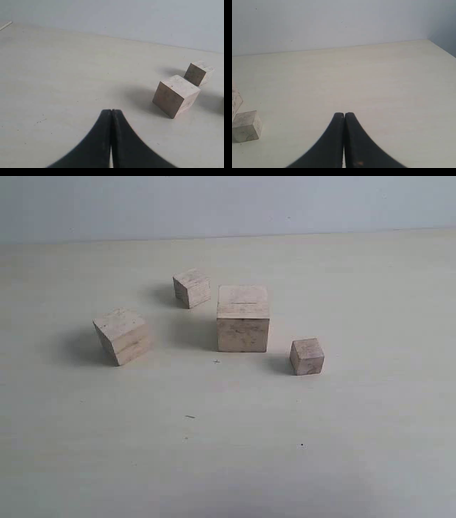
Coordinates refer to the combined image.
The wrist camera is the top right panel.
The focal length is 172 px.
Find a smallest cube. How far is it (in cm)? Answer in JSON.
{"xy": [246, 126], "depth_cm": 30.7}
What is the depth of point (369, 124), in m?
0.351
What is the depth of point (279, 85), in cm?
47.4
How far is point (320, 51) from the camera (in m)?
0.654
